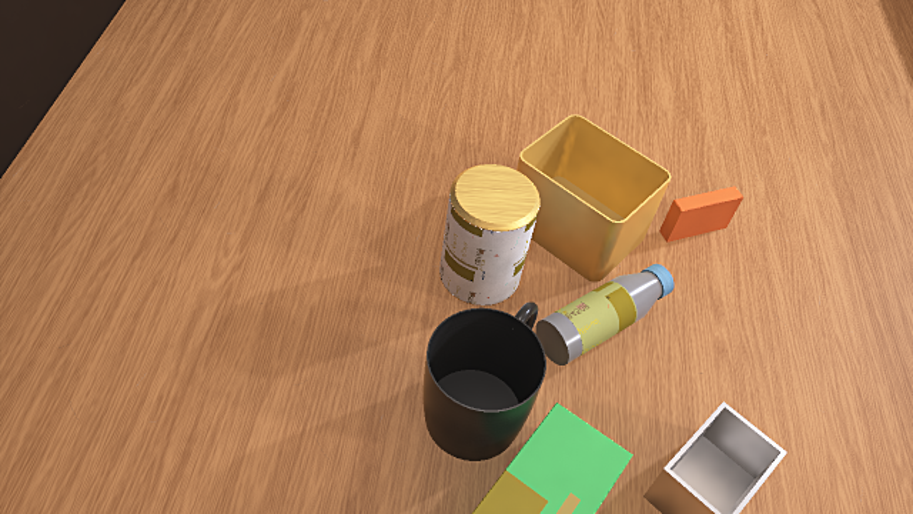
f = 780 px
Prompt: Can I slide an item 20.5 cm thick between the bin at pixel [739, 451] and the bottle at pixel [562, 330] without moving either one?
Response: Nope.

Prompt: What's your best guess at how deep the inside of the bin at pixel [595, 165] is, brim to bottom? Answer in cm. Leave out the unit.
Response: 8.2

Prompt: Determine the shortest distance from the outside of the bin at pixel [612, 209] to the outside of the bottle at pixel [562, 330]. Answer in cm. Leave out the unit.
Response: 1.6

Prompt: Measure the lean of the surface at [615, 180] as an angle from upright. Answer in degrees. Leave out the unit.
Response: 0

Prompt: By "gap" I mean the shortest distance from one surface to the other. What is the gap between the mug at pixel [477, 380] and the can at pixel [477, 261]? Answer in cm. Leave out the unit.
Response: 4.2

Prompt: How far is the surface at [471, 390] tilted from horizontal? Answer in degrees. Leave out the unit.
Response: 0

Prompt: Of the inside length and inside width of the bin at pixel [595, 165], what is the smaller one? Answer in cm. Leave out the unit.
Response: 8.7

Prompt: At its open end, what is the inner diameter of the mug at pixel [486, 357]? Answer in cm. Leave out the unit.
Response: 8.4

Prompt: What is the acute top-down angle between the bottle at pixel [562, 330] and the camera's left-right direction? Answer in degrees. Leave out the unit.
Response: 35

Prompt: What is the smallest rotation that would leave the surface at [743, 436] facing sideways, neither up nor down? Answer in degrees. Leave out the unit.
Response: 0

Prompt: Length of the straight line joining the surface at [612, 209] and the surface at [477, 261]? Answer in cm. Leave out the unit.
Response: 20.3

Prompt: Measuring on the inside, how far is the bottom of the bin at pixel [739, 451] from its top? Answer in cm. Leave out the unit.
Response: 4.9

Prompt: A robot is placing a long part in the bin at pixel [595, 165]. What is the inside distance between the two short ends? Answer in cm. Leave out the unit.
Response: 11.1

